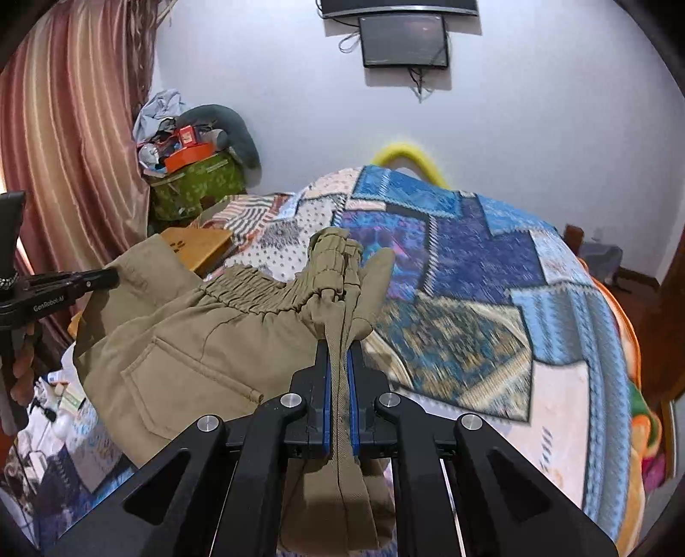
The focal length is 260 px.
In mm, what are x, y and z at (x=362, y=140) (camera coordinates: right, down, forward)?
(143, -727, 1199)

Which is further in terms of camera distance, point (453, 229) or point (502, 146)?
point (502, 146)

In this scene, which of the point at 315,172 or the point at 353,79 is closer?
the point at 353,79

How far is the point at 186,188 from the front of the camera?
118.4 centimetres

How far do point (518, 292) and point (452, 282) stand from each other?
0.109m

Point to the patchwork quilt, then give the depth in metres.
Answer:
(492, 300), 0.334 metres

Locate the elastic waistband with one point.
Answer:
(273, 291)

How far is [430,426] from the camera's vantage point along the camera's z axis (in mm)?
64

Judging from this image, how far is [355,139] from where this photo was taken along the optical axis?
120.6 centimetres

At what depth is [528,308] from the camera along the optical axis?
12.01 inches

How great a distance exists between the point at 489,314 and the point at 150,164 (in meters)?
1.758

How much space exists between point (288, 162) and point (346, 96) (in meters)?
0.517

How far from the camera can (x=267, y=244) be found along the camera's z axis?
0.523 m

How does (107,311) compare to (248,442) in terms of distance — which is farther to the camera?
(107,311)

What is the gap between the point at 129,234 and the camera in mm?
1217

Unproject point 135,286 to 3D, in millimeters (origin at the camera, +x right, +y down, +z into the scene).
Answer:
(-206, 3, 218)

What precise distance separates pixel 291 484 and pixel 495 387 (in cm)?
23.8

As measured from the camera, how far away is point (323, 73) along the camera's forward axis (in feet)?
3.337

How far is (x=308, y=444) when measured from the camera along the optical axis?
6.2 centimetres
